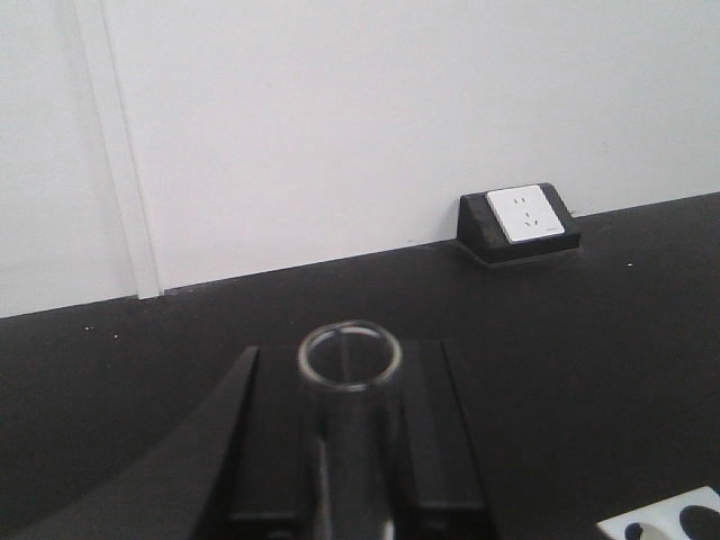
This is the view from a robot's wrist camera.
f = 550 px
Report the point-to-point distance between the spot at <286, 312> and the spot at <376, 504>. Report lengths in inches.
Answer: 22.5 inches
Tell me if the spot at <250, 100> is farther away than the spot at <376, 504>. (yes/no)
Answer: Yes
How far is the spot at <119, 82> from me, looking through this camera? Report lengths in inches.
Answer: 23.3 inches
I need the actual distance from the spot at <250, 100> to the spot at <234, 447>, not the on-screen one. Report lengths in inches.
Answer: 23.9 inches
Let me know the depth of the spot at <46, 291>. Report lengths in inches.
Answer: 25.9 inches
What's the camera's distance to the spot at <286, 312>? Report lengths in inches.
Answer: 25.8 inches
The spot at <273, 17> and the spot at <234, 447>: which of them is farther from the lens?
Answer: The spot at <273, 17>
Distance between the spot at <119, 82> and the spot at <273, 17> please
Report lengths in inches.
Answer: 7.2 inches
